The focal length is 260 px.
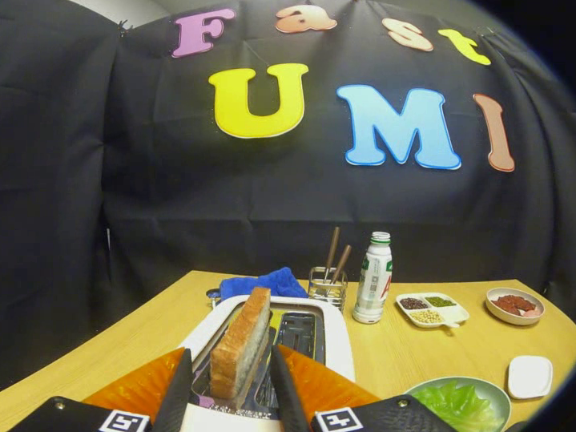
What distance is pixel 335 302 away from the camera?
0.50 m

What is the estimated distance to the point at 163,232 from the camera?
782mm

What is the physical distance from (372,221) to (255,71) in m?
0.64

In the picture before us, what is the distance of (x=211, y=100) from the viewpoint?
29.56 inches

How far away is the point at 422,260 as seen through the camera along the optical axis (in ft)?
2.33

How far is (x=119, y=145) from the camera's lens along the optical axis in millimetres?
764

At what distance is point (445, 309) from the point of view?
0.50 m

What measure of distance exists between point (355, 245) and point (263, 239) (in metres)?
0.27

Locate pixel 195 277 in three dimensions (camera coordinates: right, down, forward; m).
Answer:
(-0.272, 0.210, 0.726)

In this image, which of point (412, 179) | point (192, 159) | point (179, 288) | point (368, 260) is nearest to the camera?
point (368, 260)

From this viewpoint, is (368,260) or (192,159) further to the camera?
(192,159)

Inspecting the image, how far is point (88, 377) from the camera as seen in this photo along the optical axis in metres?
0.22

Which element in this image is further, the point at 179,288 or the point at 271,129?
the point at 271,129

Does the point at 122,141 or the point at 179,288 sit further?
the point at 122,141

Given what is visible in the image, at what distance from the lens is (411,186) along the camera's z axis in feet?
2.30

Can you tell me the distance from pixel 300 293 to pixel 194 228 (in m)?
0.44

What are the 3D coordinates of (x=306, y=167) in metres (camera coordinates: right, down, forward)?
(0.056, -0.157, 0.739)

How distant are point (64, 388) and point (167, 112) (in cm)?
89.7

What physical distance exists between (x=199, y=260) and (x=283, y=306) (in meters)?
0.61

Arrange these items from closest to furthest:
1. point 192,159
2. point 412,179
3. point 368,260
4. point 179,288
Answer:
point 368,260 < point 179,288 < point 412,179 < point 192,159

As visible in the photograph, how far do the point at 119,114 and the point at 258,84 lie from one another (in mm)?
512

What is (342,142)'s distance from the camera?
72.4cm

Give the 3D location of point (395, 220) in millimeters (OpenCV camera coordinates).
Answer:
(310, 5, 711)
